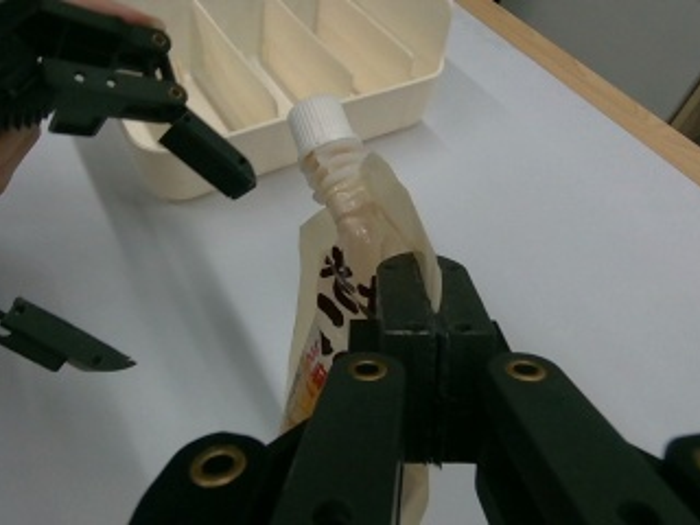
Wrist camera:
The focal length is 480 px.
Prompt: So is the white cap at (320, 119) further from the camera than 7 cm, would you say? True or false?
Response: True

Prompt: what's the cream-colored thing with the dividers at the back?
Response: a divided tray

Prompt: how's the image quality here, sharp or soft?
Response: a bit soft and grainy

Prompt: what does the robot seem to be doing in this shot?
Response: It looks like one gripper is holding a spouted pouch while a second gripper is near its cap, maybe to open it.

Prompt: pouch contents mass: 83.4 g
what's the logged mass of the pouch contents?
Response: The pouch contents are logged at 83.4 g.

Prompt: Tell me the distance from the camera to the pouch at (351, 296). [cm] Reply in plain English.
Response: Around 12.1 cm.

